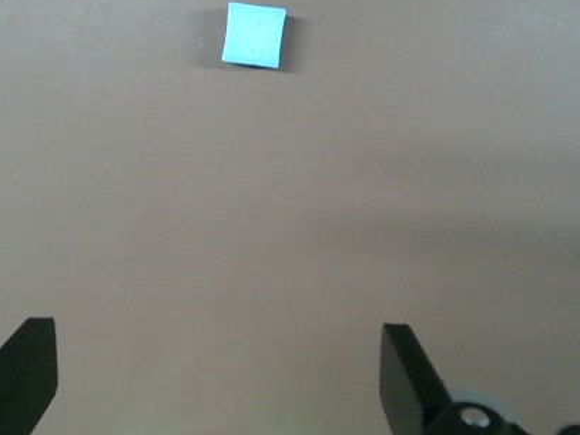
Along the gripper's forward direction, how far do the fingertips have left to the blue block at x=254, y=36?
16.8 in

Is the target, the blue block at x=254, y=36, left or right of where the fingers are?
Right

